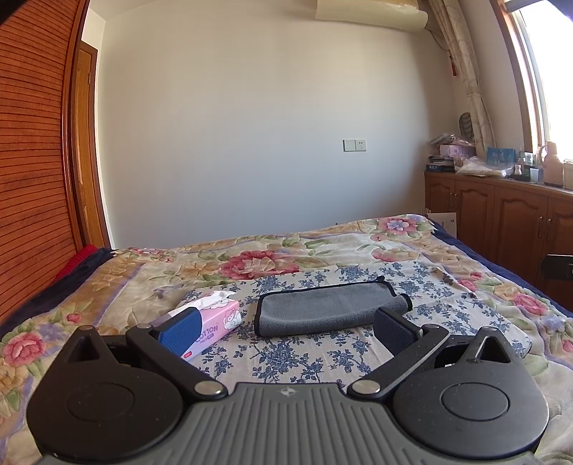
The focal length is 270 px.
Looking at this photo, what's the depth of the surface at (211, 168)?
The range from the camera to the surface at (211, 168) is 5.8 feet.
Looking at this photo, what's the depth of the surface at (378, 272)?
The range from the camera to the surface at (378, 272) is 2.3 feet.
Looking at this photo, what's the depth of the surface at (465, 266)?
The range from the camera to the surface at (465, 266) is 2.3 feet.
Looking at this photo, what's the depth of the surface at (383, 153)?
The range from the camera to the surface at (383, 153) is 6.0 feet.
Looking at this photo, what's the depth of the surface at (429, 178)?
The range from the camera to the surface at (429, 178) is 6.0 feet.
